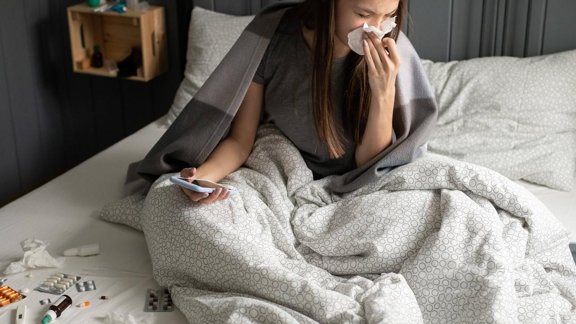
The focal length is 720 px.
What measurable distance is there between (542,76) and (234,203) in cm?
104

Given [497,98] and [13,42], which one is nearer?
[497,98]

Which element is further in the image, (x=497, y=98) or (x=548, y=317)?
(x=497, y=98)

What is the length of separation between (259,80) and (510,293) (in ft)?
2.59

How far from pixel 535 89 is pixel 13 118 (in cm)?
188

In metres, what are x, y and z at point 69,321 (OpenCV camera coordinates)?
(-0.43, 0.31, 1.40)

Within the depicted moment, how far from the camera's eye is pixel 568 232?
5.14 feet

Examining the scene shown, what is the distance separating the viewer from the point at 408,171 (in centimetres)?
158

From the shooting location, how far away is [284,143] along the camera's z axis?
5.71 ft

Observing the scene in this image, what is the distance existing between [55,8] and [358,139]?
1.64 metres

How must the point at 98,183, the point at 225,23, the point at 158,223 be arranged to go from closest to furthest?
the point at 158,223
the point at 98,183
the point at 225,23

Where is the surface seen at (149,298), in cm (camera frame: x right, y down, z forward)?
(-28, 28, 147)

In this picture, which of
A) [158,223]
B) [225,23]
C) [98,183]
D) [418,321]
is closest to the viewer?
[418,321]

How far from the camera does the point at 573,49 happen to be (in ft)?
7.05

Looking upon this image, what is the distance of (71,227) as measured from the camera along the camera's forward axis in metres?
1.76

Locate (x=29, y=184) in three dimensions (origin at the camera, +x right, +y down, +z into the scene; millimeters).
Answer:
(-1042, 90, 2875)

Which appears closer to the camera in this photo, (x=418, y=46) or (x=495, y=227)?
(x=495, y=227)

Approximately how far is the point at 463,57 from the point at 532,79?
283mm

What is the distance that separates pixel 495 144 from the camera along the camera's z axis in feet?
6.61

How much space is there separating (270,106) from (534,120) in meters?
0.78

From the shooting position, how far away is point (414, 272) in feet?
4.54

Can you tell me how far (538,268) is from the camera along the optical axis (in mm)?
1443

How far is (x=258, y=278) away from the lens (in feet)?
4.39
